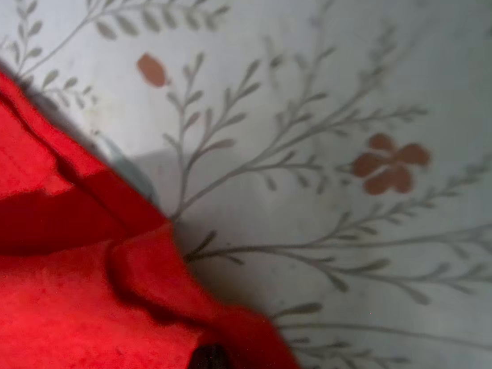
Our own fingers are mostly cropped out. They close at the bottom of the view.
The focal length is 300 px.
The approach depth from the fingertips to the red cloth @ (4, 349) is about 23 mm.
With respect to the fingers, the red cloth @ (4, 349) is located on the left.
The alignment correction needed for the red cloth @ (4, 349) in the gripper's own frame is 84 mm left and 22 mm down.
